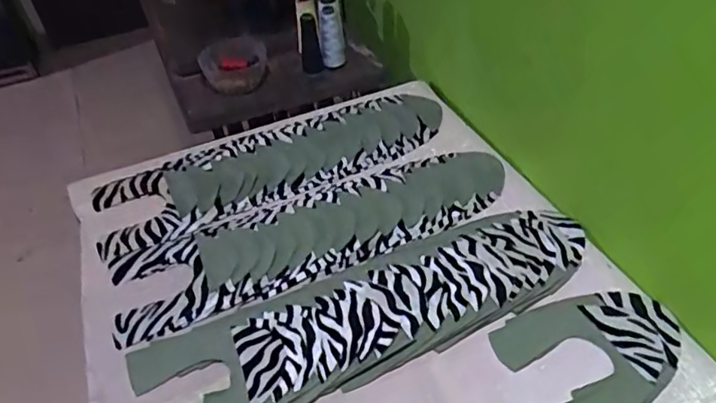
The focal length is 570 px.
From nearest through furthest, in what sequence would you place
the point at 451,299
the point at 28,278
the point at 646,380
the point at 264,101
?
the point at 646,380, the point at 451,299, the point at 264,101, the point at 28,278

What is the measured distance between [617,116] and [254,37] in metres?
0.74

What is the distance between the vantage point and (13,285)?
66.40 inches

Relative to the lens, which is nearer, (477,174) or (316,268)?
(316,268)

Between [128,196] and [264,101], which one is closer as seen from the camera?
[128,196]

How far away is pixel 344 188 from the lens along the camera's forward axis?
848 millimetres

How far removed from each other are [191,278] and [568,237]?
492 mm

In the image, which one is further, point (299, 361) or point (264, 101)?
point (264, 101)

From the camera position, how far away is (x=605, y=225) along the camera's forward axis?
2.419 ft

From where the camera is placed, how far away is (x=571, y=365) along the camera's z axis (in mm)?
602

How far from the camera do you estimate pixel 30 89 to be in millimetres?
2108

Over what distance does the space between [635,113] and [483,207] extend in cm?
24.1

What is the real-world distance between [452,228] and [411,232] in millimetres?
56

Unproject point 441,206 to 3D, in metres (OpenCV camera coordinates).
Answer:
(0.117, 0.007, 0.796)

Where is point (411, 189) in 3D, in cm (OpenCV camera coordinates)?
(7.8, -1.7, 82.9)

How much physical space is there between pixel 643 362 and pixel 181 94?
91.4 cm

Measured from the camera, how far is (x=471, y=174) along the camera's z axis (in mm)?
857

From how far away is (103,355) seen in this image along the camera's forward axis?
0.65m

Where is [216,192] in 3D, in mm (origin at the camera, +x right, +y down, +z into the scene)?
(-206, -14, 837)

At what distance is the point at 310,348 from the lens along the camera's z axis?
2.092 feet

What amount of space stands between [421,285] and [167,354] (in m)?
0.31

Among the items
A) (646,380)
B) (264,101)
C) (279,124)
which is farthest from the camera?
(264,101)

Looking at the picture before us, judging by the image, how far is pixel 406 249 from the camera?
740 millimetres
